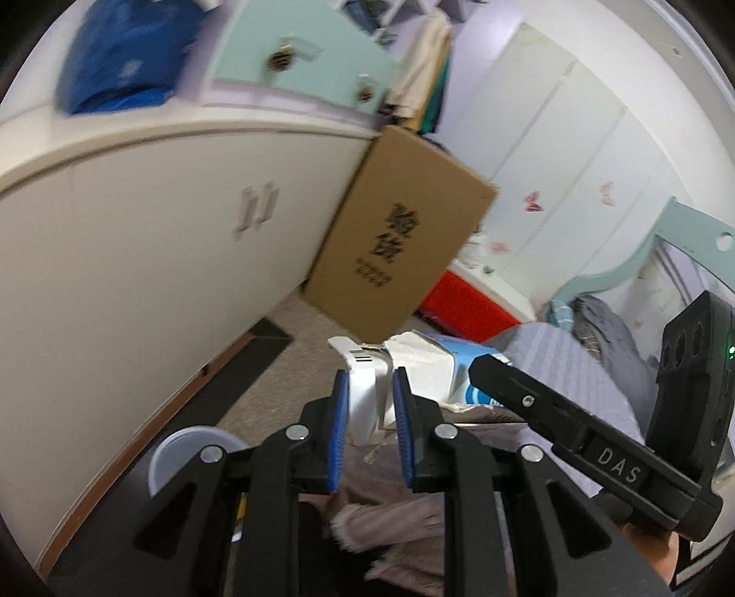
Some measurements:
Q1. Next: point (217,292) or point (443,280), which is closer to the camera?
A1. point (217,292)

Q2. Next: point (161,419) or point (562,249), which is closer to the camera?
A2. point (161,419)

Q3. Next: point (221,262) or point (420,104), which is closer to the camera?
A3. point (221,262)

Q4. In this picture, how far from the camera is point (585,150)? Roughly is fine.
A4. 104 cm

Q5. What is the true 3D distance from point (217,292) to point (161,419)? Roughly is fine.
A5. 43 cm

